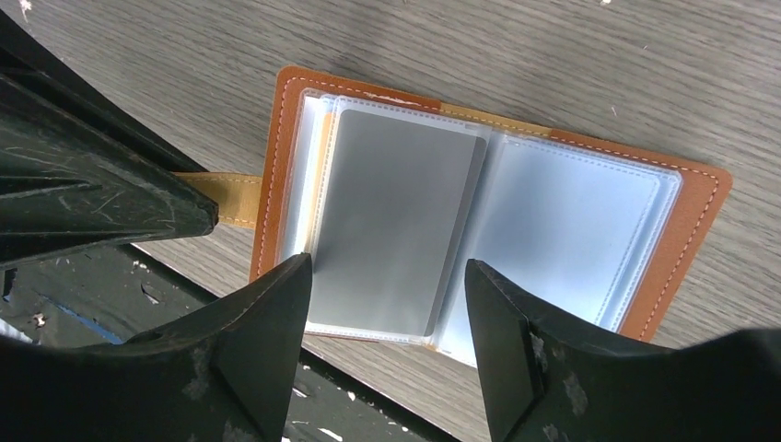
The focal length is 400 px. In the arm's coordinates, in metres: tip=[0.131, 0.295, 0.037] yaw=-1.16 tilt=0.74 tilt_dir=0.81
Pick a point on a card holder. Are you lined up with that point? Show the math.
Card holder: at (415, 183)
Spot straight below the gripper: (387, 264)
Error right in the picture: about 0.010 m
Error up in the picture: about 0.031 m
Picture right, in the arm's axes = (cos(yaw), sin(yaw)) = (cos(-1.16), sin(-1.16)) = (0.399, -0.917)
Picture up, in the arm's axes = (-sin(yaw), cos(yaw)) = (0.917, 0.399)
Move = error right * picture right + error up * picture up = 0.010 * (0.399, -0.917) + 0.031 * (0.917, 0.399) = (0.032, 0.003) m
New position = tip + move = (0.131, 0.295) + (0.032, 0.003) = (0.163, 0.298) m
Length of the move = sqrt(0.032^2 + 0.003^2) = 0.032 m
Lined up (within 0.02 m)? 0.032 >= 0.02, so no
